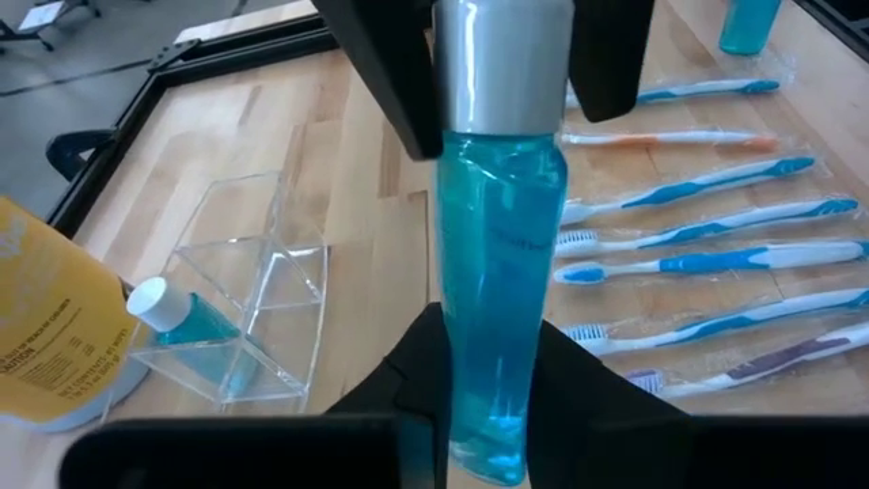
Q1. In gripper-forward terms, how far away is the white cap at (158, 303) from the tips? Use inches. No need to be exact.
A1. 4 inches

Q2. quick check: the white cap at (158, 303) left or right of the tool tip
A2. Left

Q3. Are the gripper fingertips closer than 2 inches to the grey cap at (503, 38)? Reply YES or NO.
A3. NO

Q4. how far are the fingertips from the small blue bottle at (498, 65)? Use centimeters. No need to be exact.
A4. 6 centimeters

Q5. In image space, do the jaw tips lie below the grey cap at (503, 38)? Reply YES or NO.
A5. YES

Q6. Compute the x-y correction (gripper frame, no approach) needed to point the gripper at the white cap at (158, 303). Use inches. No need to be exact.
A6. 6 inches left / 2 inches down

